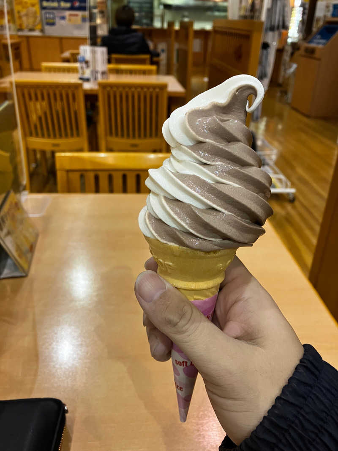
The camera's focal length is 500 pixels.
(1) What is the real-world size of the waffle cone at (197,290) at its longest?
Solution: The longest side of the waffle cone at (197,290) is approximately 4.1 inches.
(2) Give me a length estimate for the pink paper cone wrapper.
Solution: The object referred to as the pink paper cone wrapper is roughly 3.0 inches long.
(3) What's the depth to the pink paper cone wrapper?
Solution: The image puts the pink paper cone wrapper at a depth of 12.1 inches.
